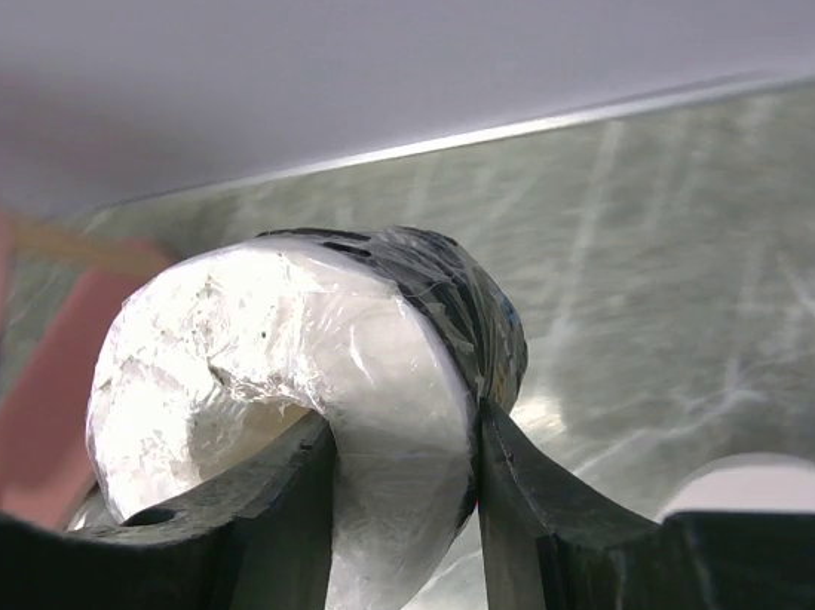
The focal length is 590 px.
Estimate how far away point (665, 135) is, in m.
0.405
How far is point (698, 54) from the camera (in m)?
0.354
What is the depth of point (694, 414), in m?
0.376
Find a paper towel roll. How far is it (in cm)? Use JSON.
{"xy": [380, 331], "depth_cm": 12.5}
